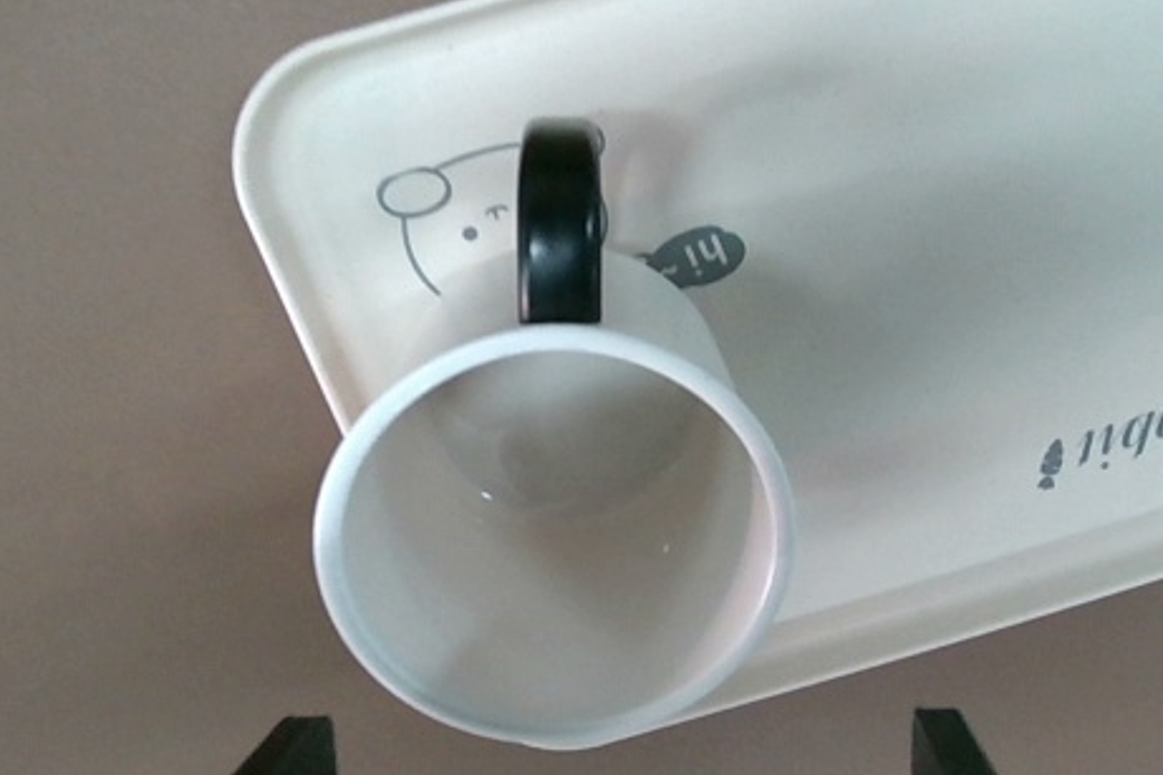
A time-of-flight sensor at the camera times light round trips. Which gives the longer round trip: the black loop handle or the cup?
1) the cup
2) the black loop handle
=> 1
Suppose a cable pulls the black loop handle and the cup toward the lens at the same speed. Does the black loop handle arrive first?
1) no
2) yes
=> 2
To crop the cup out of the photo while keeping the black loop handle, which edge should you trim from: top or bottom?
1) bottom
2) top
=> 1
Is the right half of the image free of the part of the tray at 1017,150?
1) yes
2) no
=> 2
Which has less clearance from the photo's top edge, the cup or the black loop handle?
1) the black loop handle
2) the cup
=> 1
